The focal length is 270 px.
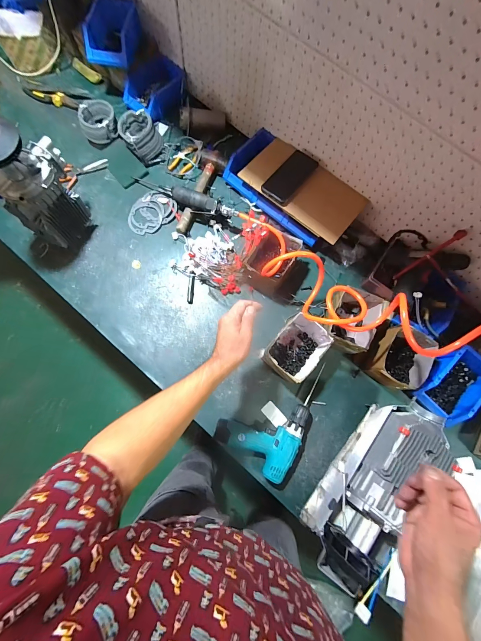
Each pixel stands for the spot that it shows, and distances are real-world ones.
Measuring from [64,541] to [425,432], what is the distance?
59.3 centimetres

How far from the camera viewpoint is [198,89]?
0.871 m

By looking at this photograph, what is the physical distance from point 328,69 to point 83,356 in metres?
1.507

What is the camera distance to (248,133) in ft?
2.873

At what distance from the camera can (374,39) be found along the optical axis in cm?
49.9

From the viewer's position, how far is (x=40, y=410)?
1328 mm

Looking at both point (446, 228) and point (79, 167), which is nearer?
point (446, 228)

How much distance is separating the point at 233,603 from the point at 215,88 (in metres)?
1.114

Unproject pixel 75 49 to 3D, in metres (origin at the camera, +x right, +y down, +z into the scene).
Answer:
(-0.555, -0.914, 0.923)

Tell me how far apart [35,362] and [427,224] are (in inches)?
68.16

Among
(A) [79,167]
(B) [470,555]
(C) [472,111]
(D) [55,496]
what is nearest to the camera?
(D) [55,496]

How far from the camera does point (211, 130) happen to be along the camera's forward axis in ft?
2.827

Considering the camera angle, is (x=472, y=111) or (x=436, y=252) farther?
(x=436, y=252)

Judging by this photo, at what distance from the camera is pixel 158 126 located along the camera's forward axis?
34.78 inches

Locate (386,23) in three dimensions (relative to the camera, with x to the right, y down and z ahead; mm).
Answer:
(252, -513, 473)

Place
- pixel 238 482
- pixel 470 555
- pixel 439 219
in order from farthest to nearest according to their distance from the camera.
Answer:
pixel 238 482
pixel 439 219
pixel 470 555

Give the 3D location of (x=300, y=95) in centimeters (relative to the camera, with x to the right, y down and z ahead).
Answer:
(14.5, -54.9, 66.9)

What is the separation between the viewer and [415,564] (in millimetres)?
324

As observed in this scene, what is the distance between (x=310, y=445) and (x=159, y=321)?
1.657ft

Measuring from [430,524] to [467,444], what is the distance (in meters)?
0.547

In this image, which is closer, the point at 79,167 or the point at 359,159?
the point at 359,159

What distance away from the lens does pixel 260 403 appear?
0.709 m

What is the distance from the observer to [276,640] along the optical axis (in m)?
0.217
